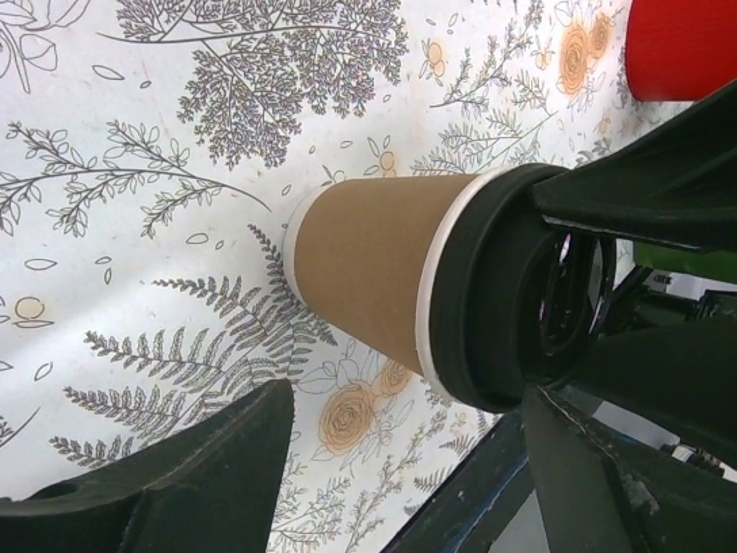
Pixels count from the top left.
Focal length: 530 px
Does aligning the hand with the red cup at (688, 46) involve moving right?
yes
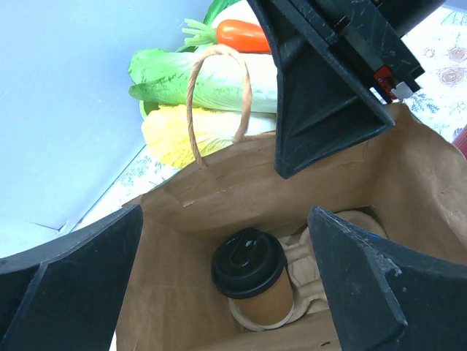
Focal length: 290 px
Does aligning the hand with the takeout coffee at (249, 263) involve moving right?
yes
